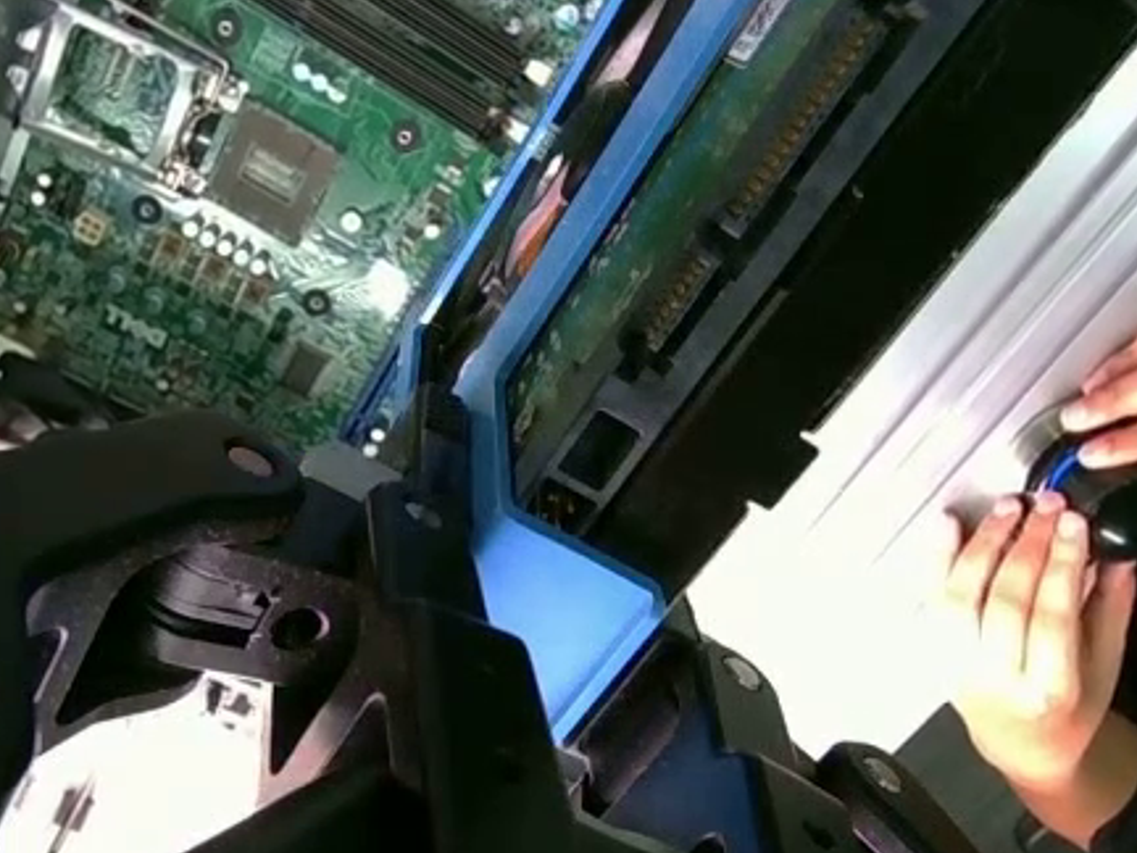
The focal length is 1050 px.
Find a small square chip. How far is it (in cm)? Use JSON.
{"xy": [272, 180], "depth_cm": 40.6}
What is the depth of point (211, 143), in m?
0.399
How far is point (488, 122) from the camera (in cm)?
38.9
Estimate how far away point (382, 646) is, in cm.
9.9
